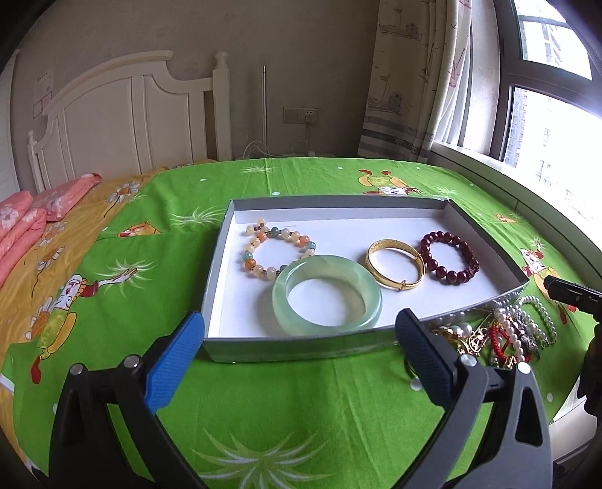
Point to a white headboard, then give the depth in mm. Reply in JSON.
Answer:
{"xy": [124, 124], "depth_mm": 817}

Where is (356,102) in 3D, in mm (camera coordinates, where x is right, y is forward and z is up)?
(295, 1013, 760)

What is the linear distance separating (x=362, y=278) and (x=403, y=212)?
15.3 centimetres

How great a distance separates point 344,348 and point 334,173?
1.177ft

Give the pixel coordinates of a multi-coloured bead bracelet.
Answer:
(247, 260)

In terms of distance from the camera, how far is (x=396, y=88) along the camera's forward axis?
70.7 cm

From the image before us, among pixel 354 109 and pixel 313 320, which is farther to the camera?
pixel 354 109

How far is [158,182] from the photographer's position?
1.278 ft

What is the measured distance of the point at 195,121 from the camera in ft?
3.026

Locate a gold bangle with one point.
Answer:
(389,245)

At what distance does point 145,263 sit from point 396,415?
25.4 centimetres

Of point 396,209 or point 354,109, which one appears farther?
point 354,109

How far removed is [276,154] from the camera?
1.116m

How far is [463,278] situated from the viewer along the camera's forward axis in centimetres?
18.2

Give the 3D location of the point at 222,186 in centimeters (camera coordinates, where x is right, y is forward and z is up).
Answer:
(-13.0, 36.4, 10.4)

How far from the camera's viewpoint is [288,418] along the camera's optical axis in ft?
0.345

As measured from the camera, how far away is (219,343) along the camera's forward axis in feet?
0.370

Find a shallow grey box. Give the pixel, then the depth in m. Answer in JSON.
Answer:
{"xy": [216, 271], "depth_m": 0.166}

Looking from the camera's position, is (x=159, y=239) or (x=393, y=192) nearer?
(x=159, y=239)

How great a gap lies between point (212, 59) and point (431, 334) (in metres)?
1.243

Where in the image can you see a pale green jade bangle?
(324, 263)

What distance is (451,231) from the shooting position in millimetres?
262

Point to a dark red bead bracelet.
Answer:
[467,271]
